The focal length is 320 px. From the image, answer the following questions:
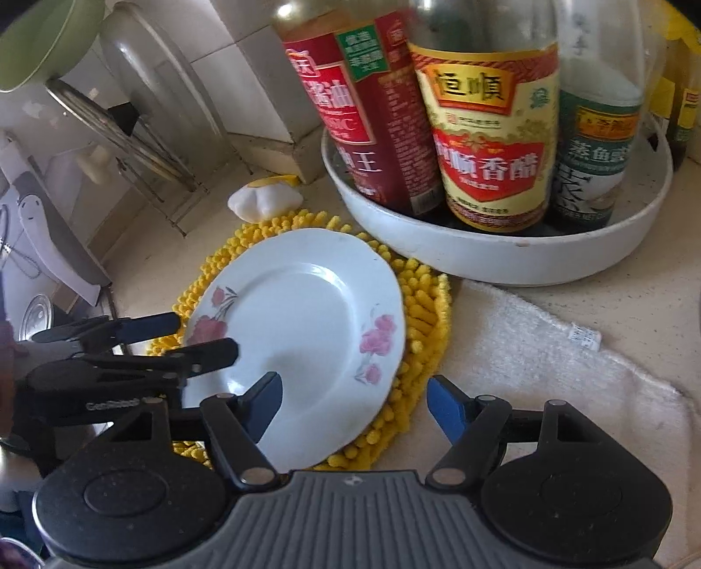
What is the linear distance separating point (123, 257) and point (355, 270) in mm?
414

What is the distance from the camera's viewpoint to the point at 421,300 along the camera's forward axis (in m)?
0.193

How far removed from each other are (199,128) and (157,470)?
0.352 meters

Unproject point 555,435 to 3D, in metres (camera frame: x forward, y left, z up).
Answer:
(0.066, -0.051, -0.033)

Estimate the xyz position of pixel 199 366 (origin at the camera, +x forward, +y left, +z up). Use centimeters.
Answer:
(17.0, 8.7, -3.5)

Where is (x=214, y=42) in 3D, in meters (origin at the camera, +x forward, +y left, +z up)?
(0.209, 0.126, 0.243)

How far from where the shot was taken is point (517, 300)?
0.610 ft

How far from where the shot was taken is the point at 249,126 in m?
0.325

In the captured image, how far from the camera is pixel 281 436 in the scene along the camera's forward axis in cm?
17.9

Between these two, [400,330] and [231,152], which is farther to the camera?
[231,152]

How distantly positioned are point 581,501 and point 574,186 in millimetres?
169

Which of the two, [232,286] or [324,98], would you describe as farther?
[232,286]

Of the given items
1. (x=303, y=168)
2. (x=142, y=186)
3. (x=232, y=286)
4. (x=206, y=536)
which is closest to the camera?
(x=206, y=536)

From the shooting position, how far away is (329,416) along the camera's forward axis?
17.4 cm

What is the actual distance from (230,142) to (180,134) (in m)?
0.063

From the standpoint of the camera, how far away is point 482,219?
0.161 m

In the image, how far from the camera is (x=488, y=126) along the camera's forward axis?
107 millimetres

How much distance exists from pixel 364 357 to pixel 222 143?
29.8 centimetres

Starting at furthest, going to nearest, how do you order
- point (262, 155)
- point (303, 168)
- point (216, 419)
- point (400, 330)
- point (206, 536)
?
point (262, 155) > point (303, 168) > point (400, 330) > point (216, 419) > point (206, 536)

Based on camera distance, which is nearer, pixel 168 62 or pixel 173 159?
pixel 168 62

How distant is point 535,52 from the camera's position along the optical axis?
7.5 cm

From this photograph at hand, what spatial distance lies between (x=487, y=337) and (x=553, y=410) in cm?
11.0

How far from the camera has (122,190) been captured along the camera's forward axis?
0.416 m
